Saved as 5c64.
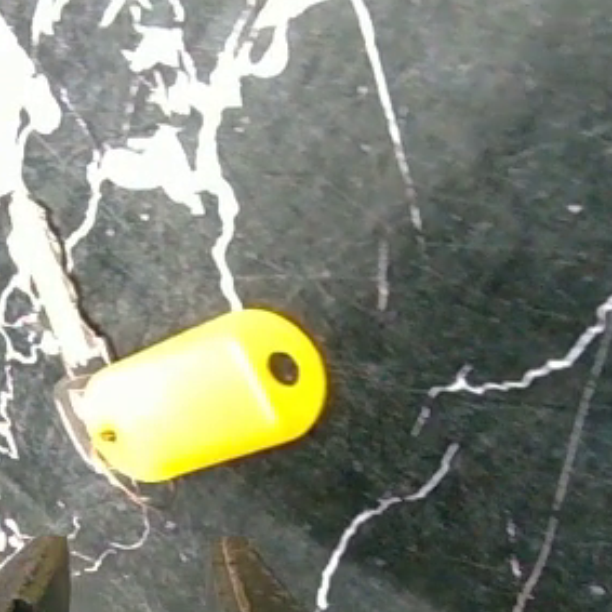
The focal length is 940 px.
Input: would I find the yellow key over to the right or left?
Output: Left
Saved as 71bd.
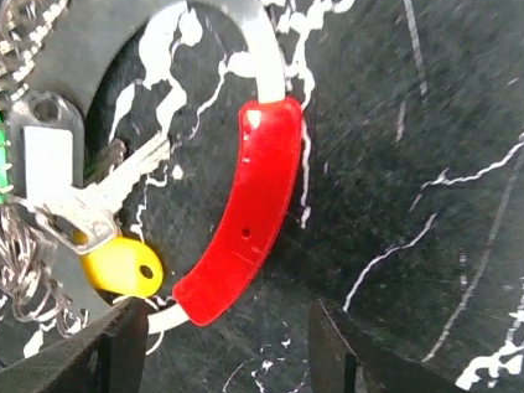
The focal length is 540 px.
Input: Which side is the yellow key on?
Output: Left
